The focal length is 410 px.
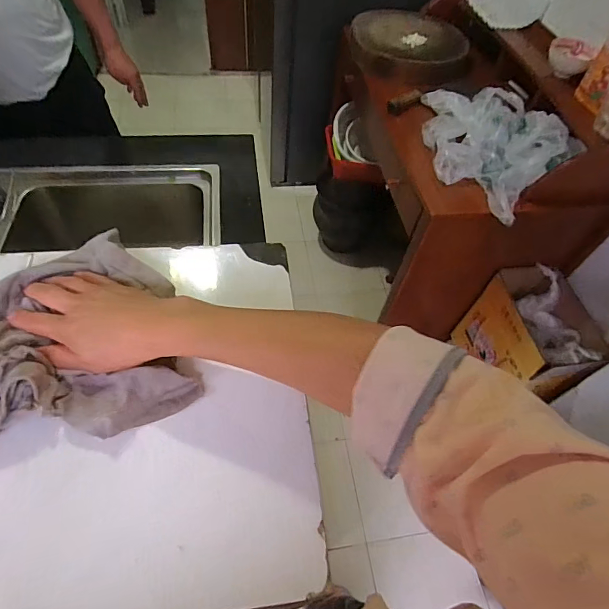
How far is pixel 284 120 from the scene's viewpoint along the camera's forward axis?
6.049 ft

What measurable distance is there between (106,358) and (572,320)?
112.1cm

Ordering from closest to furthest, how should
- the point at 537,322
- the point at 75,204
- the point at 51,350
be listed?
the point at 51,350
the point at 75,204
the point at 537,322

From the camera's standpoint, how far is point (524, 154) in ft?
3.01

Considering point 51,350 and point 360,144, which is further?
point 360,144

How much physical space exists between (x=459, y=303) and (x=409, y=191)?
389mm

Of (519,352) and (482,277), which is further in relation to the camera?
(482,277)

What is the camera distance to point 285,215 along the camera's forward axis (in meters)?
2.05

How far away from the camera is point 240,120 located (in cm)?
219.9

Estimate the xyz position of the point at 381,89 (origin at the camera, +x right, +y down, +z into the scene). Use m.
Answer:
(0.234, -0.653, 1.248)

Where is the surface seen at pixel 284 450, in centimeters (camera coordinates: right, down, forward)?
(-1.6, 11.2, 31.5)

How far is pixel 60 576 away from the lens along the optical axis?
259 mm

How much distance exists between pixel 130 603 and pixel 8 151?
49.90 inches

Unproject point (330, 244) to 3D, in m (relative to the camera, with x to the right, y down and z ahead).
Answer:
(0.110, -0.256, 1.751)

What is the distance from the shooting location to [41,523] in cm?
27.5

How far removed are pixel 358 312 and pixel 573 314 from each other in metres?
0.72

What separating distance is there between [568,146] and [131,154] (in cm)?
116.8

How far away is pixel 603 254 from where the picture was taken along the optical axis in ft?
3.44

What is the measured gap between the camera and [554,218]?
993 mm

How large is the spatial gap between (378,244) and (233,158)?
851mm

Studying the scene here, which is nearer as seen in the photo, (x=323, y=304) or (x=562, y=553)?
(x=562, y=553)

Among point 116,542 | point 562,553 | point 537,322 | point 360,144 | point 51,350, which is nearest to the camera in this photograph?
point 562,553

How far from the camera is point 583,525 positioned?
175 millimetres
